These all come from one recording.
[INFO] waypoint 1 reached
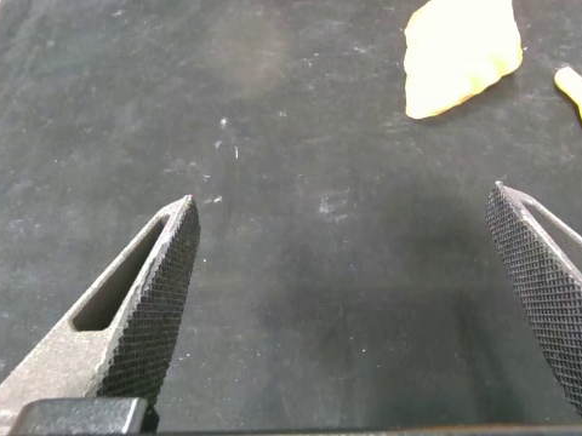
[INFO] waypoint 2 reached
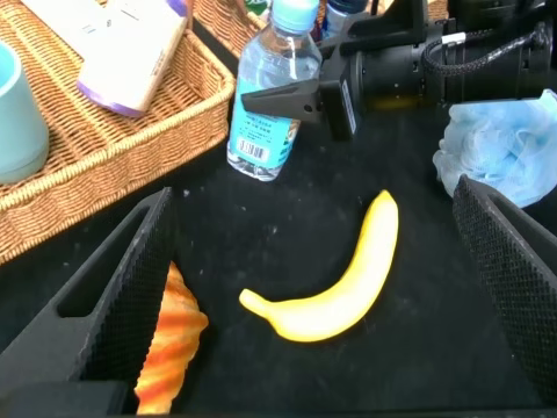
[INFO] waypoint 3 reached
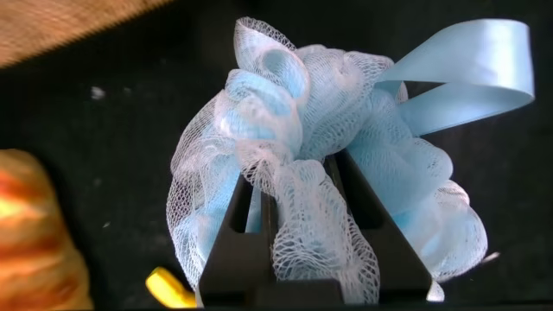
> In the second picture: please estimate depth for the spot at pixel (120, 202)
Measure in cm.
34.3 cm
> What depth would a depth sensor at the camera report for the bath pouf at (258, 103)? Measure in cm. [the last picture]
10.6 cm
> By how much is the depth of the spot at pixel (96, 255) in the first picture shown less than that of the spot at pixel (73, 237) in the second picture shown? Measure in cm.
9.5 cm
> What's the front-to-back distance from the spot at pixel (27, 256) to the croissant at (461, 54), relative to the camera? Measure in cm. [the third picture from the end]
5.0 cm
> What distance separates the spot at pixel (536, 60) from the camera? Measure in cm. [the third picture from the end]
30.0 cm
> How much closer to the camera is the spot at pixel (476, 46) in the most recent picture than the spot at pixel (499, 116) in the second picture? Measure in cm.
26.8 cm
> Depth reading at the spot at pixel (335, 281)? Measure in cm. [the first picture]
21.3 cm
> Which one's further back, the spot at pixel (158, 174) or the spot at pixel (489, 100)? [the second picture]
the spot at pixel (158, 174)
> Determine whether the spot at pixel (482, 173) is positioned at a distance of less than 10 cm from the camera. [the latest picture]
nope
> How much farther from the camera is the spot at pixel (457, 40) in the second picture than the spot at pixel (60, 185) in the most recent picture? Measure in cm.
7.2 cm
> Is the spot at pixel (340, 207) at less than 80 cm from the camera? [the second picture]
yep
